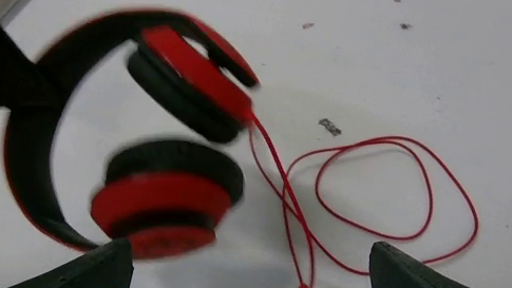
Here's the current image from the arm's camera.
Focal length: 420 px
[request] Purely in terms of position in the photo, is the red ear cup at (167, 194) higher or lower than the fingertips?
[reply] higher
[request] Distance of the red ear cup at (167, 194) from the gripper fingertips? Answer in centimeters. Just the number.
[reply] 9.6
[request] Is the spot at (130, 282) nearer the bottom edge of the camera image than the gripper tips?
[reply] yes
